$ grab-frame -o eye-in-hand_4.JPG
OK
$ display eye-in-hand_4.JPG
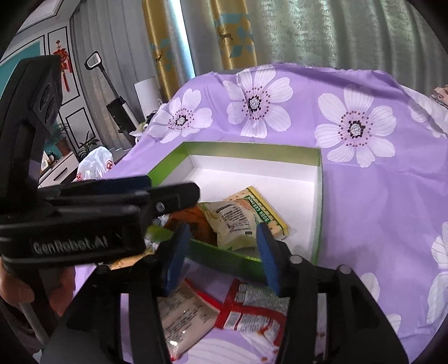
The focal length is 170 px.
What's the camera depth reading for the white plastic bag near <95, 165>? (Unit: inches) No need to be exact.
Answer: 26 in.
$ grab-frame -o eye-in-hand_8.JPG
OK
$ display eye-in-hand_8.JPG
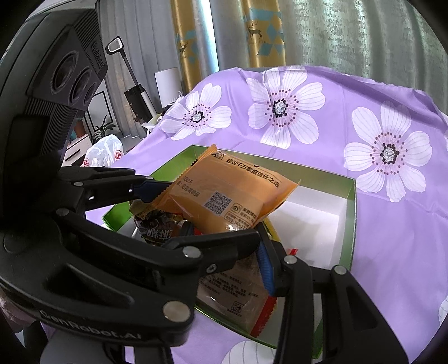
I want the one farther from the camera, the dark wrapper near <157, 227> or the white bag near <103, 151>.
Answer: The white bag.
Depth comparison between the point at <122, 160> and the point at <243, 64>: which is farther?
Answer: The point at <243, 64>.
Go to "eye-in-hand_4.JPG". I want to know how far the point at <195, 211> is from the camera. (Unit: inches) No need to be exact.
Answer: 8 in.
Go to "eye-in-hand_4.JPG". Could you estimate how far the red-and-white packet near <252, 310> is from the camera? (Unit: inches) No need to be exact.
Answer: 5 in.
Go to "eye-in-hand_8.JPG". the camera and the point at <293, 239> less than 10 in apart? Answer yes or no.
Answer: Yes.
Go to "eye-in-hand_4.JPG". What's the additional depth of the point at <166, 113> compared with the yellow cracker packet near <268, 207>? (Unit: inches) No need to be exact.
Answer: 14 in.
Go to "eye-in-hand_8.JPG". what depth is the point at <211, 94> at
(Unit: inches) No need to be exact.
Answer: 20 in.
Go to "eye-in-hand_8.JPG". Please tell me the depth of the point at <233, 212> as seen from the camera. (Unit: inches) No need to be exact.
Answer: 4 in.
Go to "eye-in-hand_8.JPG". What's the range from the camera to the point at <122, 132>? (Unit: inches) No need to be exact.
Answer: 79 in.
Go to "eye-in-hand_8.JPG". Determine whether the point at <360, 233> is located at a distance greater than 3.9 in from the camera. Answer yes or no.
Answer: Yes.
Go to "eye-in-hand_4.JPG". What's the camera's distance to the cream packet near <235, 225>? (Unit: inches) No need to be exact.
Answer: 7 in.
